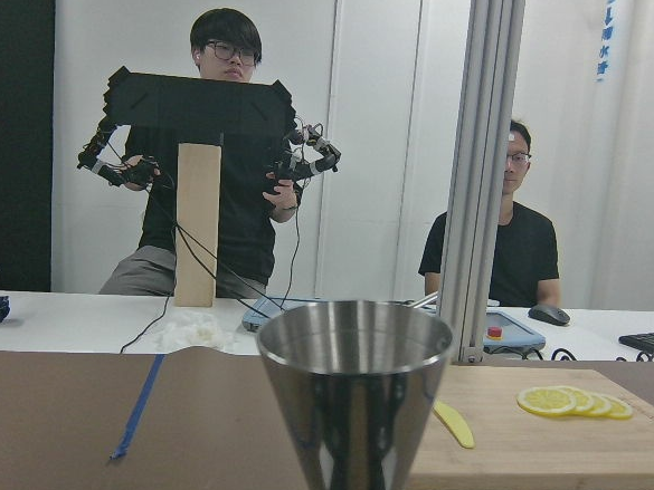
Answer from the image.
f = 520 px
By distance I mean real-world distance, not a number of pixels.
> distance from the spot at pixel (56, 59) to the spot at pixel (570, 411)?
~8.0 feet
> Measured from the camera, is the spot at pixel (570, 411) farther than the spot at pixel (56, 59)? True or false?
False.
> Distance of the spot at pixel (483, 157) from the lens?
Close to 2.2 feet.
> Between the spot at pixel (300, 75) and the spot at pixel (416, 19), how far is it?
I get 2.1 feet.
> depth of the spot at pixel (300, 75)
Around 8.1 feet.
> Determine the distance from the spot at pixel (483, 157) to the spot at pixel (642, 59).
The distance is about 7.2 feet.
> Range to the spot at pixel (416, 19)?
8.3 feet or so.
